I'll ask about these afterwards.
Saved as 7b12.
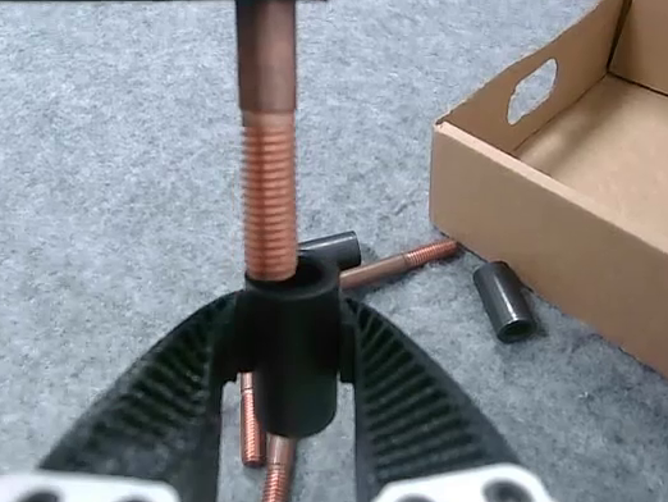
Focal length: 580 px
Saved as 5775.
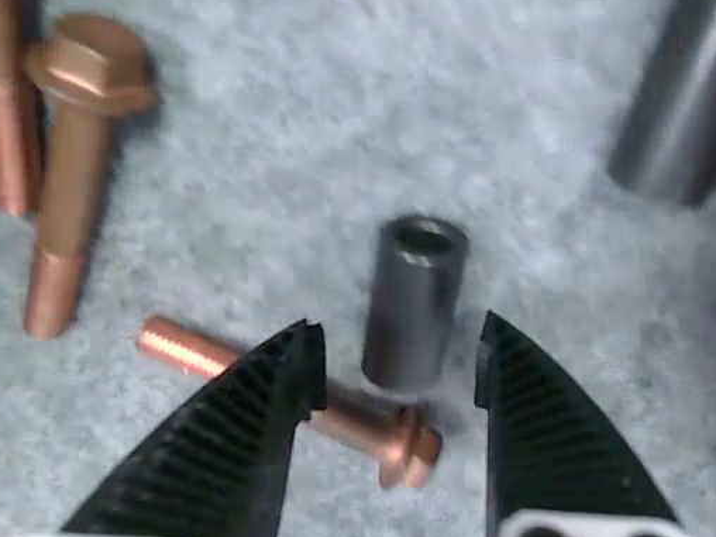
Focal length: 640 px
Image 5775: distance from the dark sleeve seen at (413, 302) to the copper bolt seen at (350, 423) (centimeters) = 4.4
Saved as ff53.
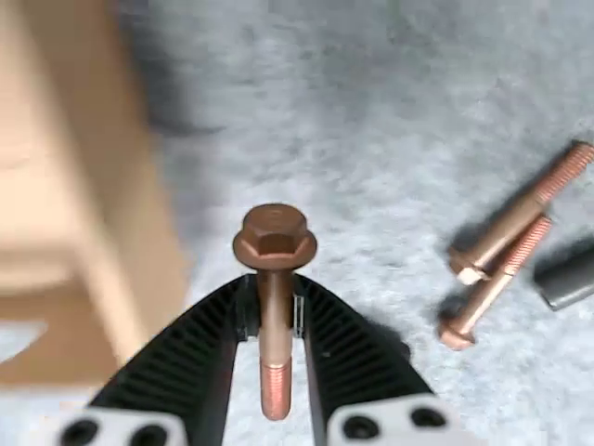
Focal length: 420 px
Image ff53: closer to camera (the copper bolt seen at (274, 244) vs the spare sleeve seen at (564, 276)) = copper bolt
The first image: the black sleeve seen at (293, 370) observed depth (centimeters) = 12.3
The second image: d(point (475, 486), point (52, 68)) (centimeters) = 13.8
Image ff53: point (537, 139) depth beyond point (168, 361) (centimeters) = 8.3
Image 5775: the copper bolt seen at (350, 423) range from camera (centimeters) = 15.2
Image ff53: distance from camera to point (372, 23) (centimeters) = 16.5
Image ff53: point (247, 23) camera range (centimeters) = 17.0
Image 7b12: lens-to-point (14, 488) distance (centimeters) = 7.7
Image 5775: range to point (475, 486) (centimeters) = 17.1
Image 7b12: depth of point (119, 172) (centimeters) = 36.3
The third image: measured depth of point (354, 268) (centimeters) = 21.1
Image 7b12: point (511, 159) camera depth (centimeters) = 24.6
